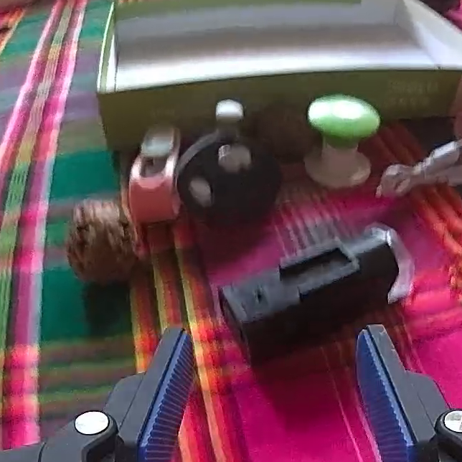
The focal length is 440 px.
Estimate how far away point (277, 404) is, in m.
0.133
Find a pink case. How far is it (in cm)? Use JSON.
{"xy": [153, 182], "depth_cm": 17.3}
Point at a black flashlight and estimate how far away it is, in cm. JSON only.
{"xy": [310, 293], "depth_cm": 13.8}
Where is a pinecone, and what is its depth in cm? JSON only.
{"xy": [102, 239], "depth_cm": 14.8}
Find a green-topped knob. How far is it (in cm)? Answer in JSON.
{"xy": [341, 138], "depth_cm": 19.1}
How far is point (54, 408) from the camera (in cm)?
12.6
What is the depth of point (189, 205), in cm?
17.2
